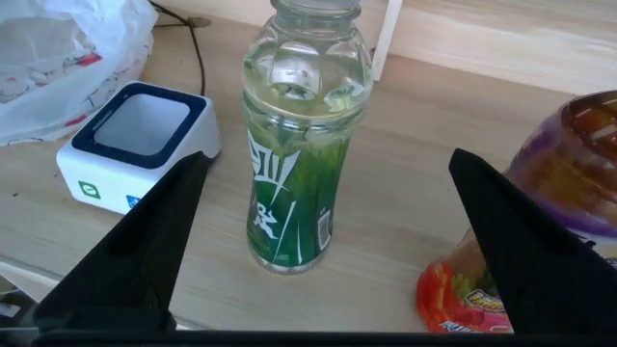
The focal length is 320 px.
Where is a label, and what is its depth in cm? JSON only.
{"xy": [296, 168], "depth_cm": 17.0}
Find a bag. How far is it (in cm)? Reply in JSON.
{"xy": [75, 42], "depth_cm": 47.5}
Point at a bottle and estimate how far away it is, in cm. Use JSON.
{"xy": [307, 75], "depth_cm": 13.4}
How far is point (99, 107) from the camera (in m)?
0.368
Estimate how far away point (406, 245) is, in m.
0.299
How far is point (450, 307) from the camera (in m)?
0.214
